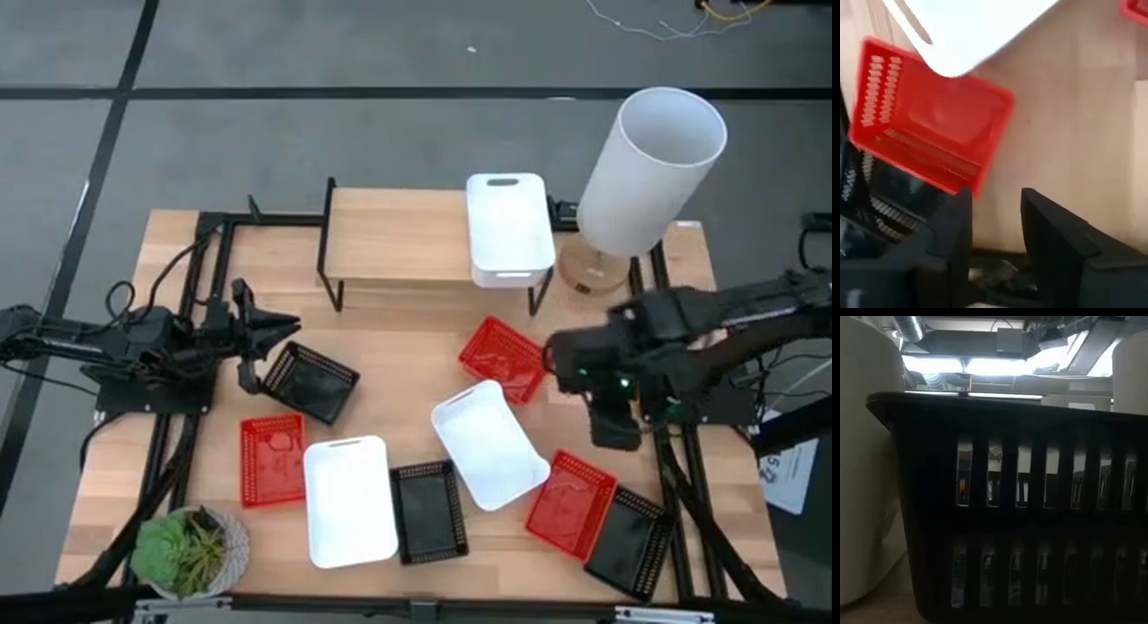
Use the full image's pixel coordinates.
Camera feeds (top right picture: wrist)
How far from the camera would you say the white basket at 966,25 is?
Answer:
11 inches.
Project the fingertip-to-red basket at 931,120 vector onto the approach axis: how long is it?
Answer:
9 inches.
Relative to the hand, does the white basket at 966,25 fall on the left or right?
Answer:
Left.
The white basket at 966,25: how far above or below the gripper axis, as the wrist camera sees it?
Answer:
Up 3 inches.
